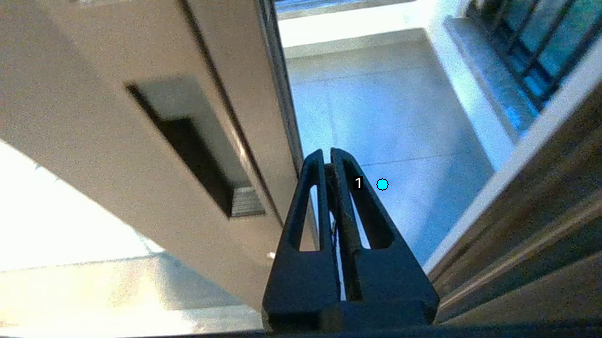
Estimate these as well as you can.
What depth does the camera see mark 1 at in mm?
1238
